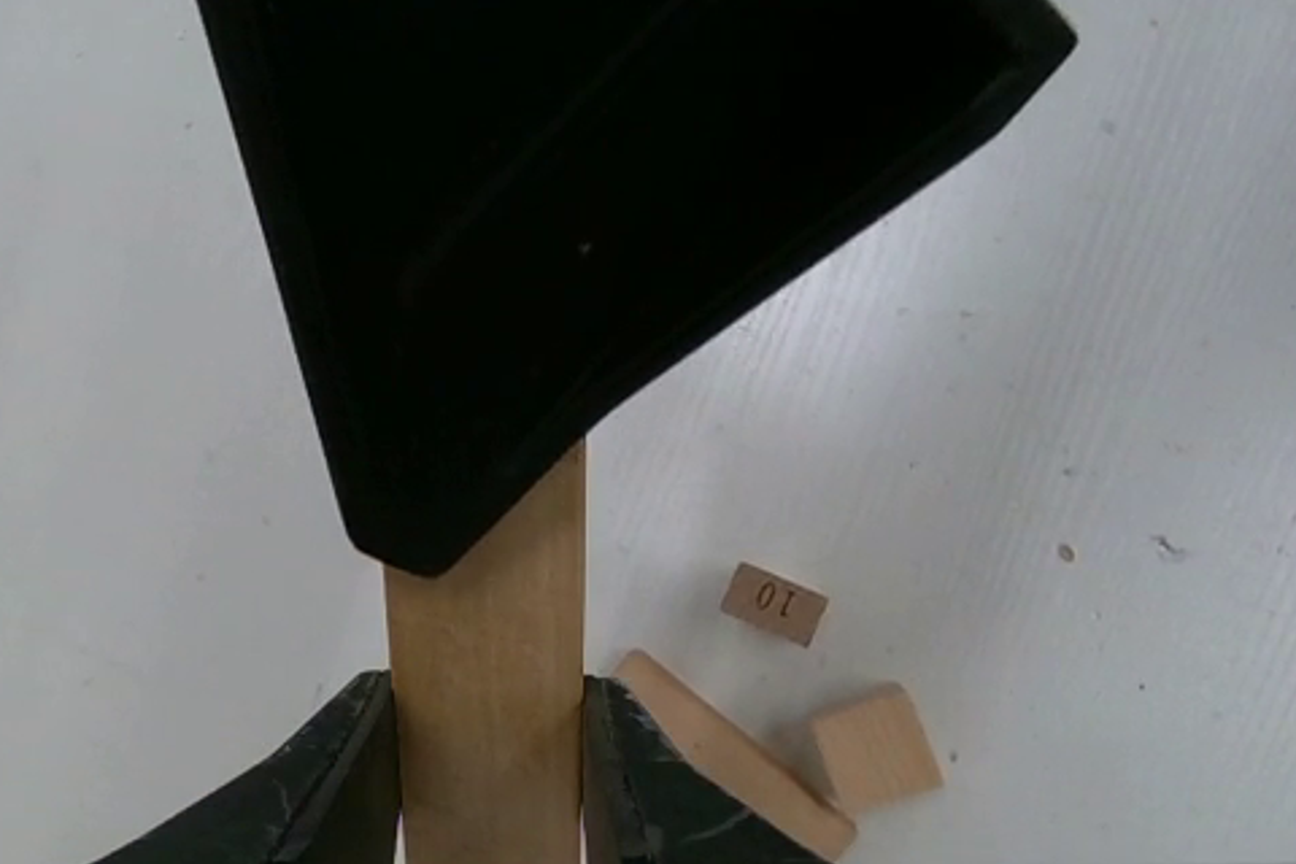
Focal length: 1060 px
Input: To shove the cube at column 873, row 746 toward the middle of the image, which side of it do you press on, left or right?
Output: right
Input: If the tan wood plank at column 490, row 735 is struck on the side facing toward the cube at column 873, row 746, which way does it get knocked from the camera's view, left or right?
Output: left
Input: With fake shallow focus locked on the nearest part of the scene, which of the cube at column 873, row 746 or the tan wood plank at column 490, row 735 would look crisper?
Output: the tan wood plank
